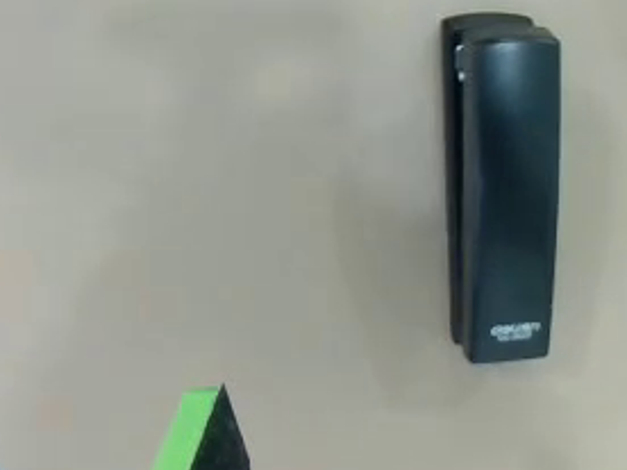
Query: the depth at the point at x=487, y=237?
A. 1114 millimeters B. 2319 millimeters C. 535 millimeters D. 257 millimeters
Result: D. 257 millimeters
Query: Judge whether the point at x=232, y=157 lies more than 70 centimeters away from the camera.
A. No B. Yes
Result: A. No
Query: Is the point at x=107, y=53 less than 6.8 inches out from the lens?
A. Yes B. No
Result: B. No
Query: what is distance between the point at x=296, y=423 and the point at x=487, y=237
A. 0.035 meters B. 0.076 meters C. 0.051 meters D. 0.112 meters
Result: D. 0.112 meters
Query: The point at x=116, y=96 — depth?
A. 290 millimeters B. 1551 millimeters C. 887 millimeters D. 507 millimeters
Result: A. 290 millimeters
